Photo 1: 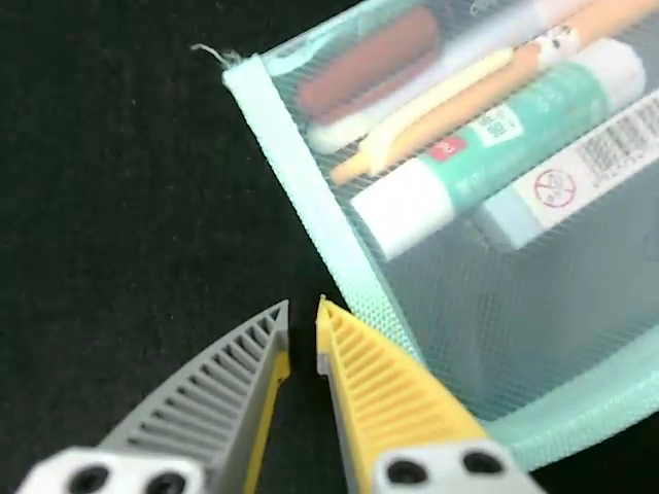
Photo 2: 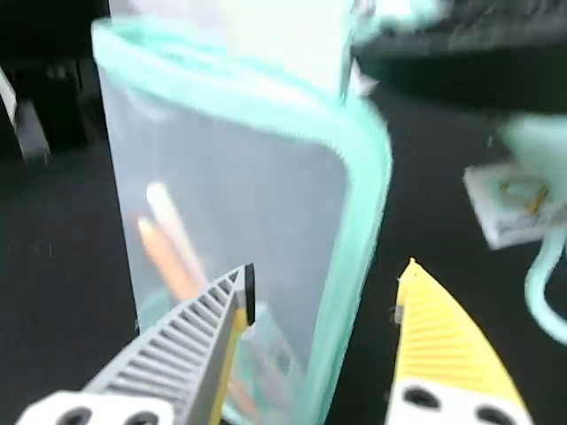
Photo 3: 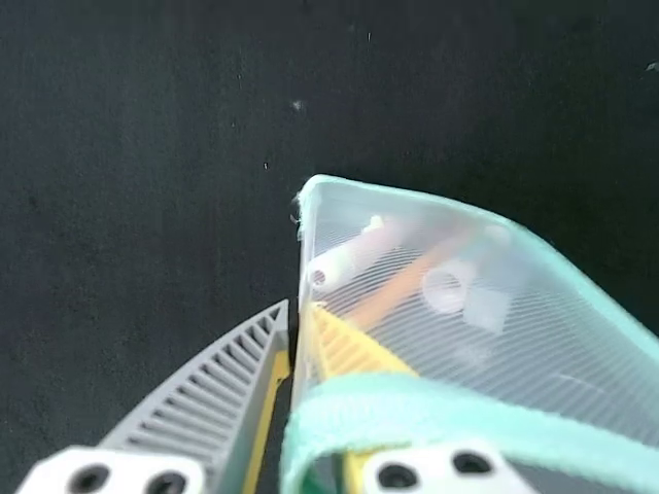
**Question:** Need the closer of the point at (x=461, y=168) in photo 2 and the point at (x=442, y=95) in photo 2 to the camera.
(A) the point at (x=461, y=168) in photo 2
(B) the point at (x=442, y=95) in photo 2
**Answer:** (B)

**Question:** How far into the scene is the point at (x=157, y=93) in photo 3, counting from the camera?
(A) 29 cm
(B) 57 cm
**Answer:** (A)

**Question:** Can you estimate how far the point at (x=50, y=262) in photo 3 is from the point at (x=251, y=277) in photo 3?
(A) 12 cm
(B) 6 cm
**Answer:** (A)

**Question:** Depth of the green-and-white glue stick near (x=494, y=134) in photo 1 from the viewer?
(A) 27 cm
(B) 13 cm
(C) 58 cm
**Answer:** (B)

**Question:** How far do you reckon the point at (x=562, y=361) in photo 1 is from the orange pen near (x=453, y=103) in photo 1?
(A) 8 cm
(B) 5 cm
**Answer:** (A)

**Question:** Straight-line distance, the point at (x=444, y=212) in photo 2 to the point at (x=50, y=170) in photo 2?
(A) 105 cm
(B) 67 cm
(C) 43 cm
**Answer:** (C)

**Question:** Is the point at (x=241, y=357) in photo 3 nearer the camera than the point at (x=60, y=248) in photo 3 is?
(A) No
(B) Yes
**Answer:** (B)

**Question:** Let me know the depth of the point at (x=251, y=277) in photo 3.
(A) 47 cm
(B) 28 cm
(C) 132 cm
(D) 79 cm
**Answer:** (B)

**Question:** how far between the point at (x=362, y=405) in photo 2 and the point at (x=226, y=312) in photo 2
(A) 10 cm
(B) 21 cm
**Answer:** (B)

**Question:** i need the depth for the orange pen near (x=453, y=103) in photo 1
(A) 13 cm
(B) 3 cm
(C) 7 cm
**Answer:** (A)

